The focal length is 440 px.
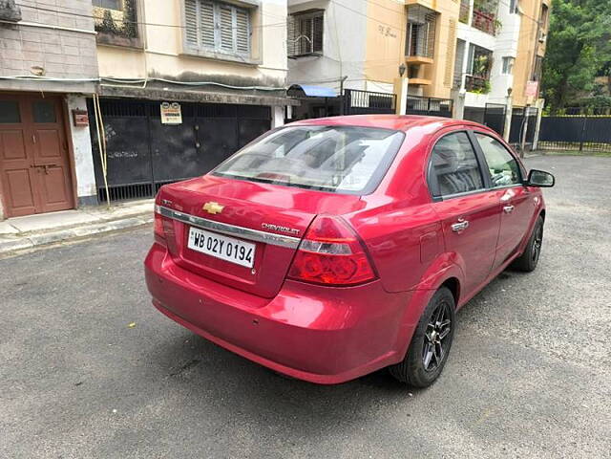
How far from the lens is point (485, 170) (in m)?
3.54

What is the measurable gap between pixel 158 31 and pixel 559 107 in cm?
3211

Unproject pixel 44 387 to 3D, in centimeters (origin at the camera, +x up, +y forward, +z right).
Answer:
(-101, 284, -168)

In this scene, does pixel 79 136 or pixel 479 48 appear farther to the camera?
pixel 479 48

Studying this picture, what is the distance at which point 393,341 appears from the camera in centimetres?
245

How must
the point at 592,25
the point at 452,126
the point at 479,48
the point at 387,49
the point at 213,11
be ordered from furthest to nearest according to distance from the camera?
1. the point at 592,25
2. the point at 479,48
3. the point at 387,49
4. the point at 213,11
5. the point at 452,126

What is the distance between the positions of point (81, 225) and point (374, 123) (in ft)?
19.5

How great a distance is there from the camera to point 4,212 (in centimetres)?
748

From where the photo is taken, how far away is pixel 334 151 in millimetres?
2914

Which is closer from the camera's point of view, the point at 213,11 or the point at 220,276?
the point at 220,276

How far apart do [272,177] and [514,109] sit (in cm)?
2727

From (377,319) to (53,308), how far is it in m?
3.22

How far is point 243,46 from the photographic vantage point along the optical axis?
431 inches

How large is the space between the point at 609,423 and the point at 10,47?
28.2 ft

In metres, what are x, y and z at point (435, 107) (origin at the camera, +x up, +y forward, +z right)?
(5.10, 18.55, 5.46)

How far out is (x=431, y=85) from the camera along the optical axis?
18.3m

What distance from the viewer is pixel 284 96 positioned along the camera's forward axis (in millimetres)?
11836

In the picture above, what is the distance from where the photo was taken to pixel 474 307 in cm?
411

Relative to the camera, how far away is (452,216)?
284cm

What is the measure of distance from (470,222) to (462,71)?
20126 millimetres

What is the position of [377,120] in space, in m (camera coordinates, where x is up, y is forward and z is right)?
(0.79, 3.23, 0.53)

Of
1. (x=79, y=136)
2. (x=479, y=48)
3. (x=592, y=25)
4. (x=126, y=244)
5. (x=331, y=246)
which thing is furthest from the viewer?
(x=592, y=25)

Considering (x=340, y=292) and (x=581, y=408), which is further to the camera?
(x=581, y=408)
